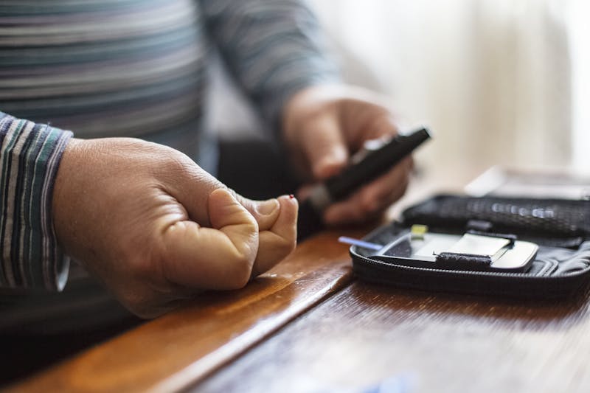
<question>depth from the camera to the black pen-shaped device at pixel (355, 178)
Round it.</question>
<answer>Approximately 67 centimeters</answer>
